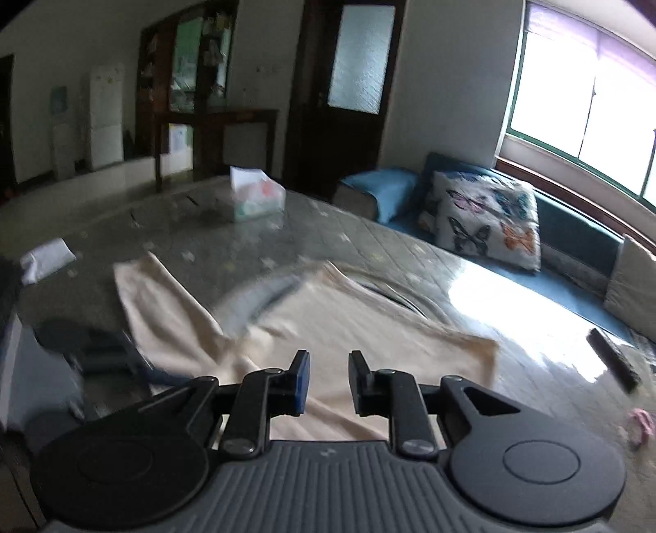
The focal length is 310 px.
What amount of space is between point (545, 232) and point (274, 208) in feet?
5.23

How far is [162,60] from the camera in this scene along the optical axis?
2.85 m

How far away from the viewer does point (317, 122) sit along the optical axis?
229.6 centimetres

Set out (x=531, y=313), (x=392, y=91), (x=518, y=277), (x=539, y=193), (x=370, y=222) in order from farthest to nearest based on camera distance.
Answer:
(x=392, y=91) > (x=539, y=193) > (x=518, y=277) > (x=370, y=222) > (x=531, y=313)

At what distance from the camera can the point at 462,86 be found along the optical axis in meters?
1.46

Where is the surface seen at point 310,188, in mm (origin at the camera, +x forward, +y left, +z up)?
(2549, 141, 833)

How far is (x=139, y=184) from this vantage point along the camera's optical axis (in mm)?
2663

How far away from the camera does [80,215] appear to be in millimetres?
2055

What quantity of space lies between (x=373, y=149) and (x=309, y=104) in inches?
29.97

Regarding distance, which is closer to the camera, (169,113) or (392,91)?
(392,91)

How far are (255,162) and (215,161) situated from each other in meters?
0.55

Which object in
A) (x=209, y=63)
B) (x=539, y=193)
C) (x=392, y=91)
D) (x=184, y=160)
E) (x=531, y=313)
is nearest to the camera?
(x=531, y=313)

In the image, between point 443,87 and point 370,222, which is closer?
point 370,222

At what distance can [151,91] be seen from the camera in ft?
10.05

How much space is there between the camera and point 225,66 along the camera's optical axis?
255.2 centimetres

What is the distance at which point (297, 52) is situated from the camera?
1.91 meters

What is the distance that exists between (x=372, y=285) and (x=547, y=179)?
6.651ft

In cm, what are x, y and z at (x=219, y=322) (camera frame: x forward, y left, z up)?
(34.2, 12.7, -4.4)

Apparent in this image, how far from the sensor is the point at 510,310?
0.45 meters

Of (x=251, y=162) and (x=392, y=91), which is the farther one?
(x=251, y=162)

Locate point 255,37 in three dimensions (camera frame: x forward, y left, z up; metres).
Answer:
(1.984, 0.635, 2.192)

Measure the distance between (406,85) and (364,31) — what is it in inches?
31.63

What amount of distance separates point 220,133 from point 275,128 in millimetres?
746
